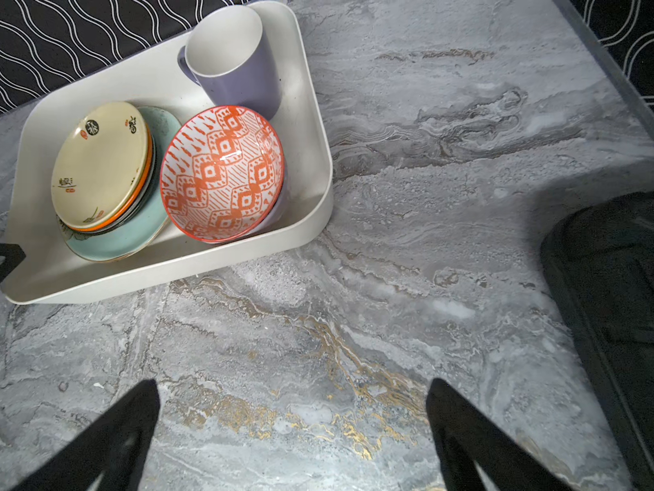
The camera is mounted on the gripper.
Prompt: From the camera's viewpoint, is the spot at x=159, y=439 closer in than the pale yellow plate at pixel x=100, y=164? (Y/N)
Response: Y

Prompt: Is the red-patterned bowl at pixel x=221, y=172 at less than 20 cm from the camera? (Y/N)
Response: N

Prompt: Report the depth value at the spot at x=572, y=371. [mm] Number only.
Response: 239

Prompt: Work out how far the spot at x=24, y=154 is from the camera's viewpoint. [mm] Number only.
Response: 291

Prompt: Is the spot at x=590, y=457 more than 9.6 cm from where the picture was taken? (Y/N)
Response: Y

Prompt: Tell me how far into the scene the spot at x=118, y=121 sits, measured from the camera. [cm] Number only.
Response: 31.1

